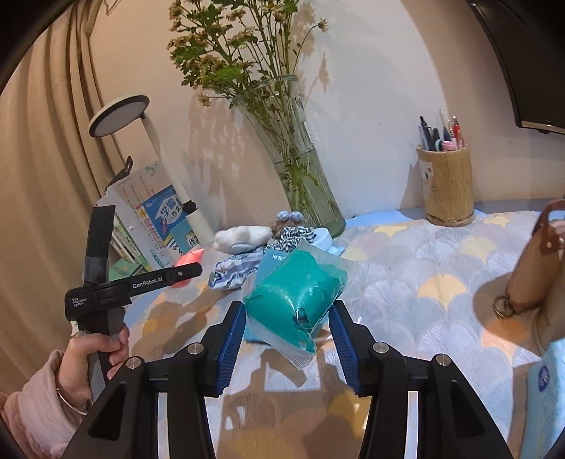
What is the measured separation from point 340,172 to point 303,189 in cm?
8.7

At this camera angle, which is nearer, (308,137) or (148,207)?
(308,137)

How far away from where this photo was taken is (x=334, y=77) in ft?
0.92

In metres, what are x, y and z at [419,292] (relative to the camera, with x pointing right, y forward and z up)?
(0.148, 0.204, -0.046)

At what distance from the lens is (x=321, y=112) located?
1.092 ft

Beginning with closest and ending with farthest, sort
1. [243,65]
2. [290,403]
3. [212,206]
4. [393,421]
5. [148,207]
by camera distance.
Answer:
[393,421] → [290,403] → [243,65] → [148,207] → [212,206]

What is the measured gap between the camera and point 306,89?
0.32 meters

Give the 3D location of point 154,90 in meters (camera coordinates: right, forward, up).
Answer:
(-0.367, 0.405, 0.451)

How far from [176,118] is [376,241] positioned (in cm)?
56.0

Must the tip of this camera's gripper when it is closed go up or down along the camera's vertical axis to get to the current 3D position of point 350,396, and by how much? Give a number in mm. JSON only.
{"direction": "down", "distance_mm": 86}

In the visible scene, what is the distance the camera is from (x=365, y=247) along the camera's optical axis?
311 mm

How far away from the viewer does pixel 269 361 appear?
8.29 inches

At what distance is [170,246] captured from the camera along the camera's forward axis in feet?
1.82

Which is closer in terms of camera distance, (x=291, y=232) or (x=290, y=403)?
(x=290, y=403)

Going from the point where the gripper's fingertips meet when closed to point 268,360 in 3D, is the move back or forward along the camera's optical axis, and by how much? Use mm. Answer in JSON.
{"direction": "forward", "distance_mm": 82}

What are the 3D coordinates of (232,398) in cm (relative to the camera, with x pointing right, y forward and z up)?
(-5.3, 18.1, -15.1)

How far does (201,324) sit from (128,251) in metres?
0.42

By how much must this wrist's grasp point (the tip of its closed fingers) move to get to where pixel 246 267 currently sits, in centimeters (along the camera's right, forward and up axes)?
(-5.9, 19.7, 1.1)

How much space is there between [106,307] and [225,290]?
21.9cm

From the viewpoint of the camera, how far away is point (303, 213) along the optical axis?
1.271ft

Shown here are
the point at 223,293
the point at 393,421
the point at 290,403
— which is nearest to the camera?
the point at 393,421

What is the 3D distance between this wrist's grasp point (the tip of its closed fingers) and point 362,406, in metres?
0.11

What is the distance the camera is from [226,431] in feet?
0.48

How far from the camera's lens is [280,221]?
34.9cm

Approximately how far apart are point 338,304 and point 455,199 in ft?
0.90

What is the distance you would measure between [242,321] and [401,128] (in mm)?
379

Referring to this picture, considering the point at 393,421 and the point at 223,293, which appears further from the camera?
the point at 223,293
